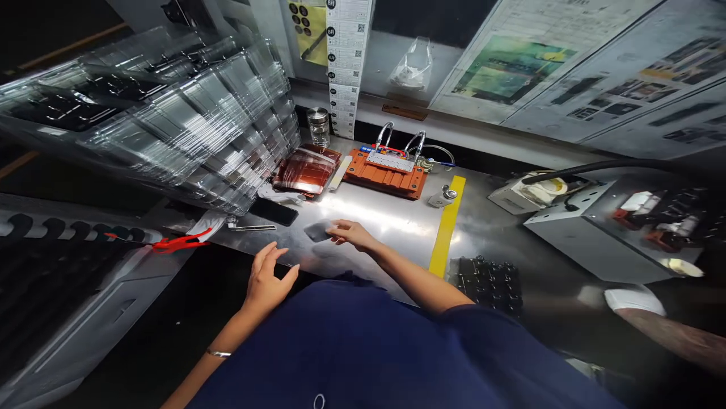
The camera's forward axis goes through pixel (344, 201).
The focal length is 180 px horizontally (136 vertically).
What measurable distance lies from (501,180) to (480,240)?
371 millimetres

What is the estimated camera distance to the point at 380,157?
0.64 meters

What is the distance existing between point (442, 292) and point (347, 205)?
43.6 cm

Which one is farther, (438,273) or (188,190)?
(438,273)

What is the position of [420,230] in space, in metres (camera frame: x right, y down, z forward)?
(0.281, 0.142, 0.655)

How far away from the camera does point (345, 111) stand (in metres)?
0.61

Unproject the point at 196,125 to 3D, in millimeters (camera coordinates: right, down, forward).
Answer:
(-270, -184, 325)

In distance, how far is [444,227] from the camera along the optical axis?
25.67 inches

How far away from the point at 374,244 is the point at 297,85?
2.414ft

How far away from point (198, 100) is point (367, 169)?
48.4 centimetres

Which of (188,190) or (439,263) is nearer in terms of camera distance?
(188,190)

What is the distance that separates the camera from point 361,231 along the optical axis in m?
0.39

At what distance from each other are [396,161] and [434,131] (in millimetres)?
185

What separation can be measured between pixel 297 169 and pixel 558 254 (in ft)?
3.66

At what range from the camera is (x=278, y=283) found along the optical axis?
302mm

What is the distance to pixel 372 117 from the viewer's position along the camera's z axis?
0.64 meters

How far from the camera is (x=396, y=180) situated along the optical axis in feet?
2.06

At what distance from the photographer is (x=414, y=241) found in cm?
64.9

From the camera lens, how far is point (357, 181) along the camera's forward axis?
684 mm

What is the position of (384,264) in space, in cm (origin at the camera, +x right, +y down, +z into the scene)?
(8.7, 17.8, 37.9)

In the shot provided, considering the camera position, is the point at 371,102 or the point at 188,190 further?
the point at 371,102
